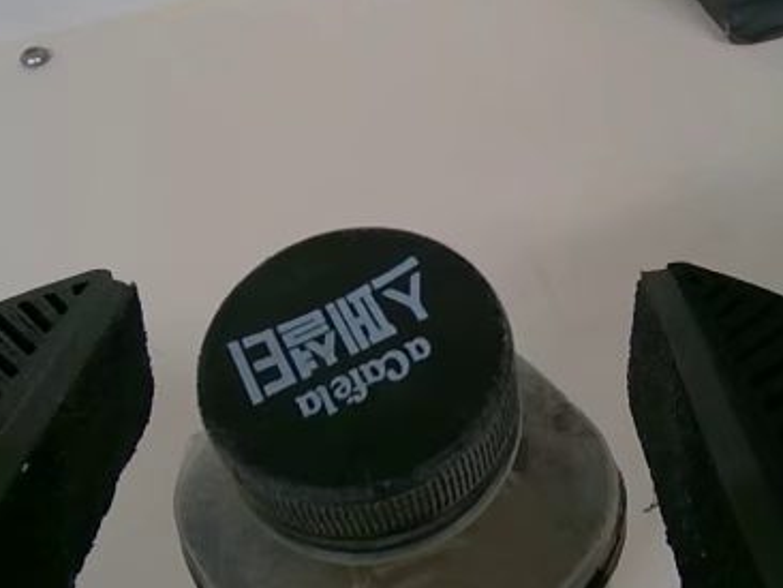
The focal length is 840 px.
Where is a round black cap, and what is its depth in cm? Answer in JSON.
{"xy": [356, 366], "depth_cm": 9.9}
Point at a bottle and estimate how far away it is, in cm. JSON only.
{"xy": [398, 507], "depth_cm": 9.4}
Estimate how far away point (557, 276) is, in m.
0.307
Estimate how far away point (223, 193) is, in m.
0.346
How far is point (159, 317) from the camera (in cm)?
30.8
